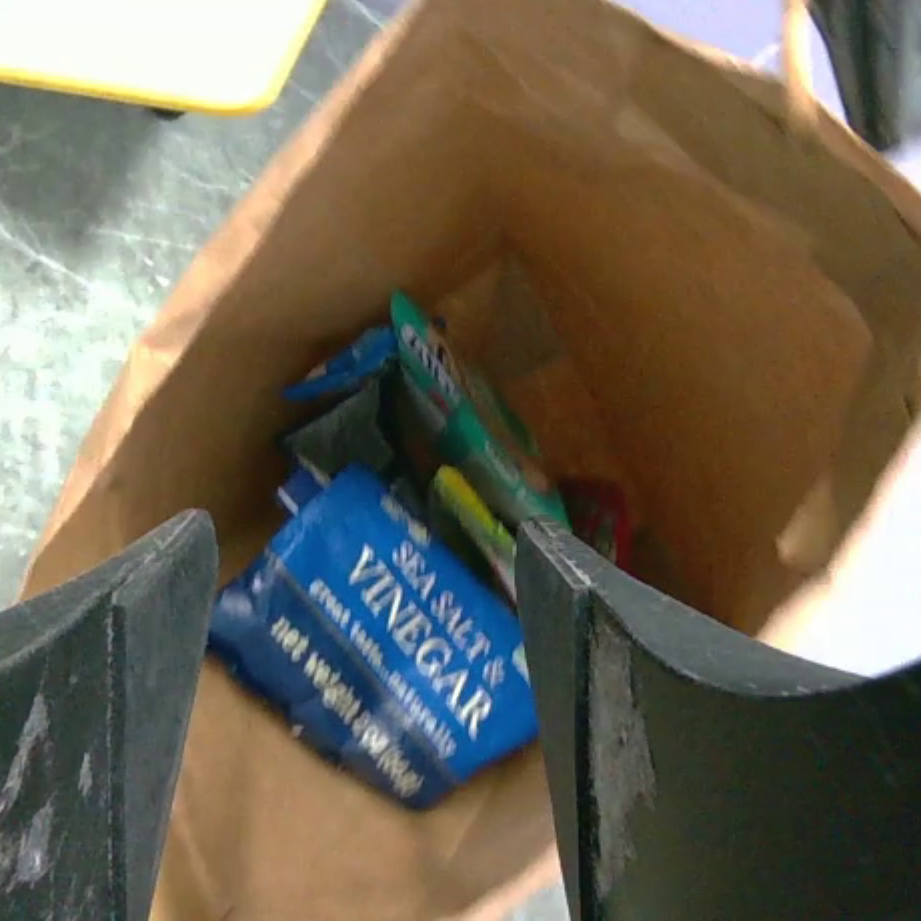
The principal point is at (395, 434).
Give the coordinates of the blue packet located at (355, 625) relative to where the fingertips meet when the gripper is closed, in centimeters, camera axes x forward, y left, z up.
(15.5, 1.2, -5.7)

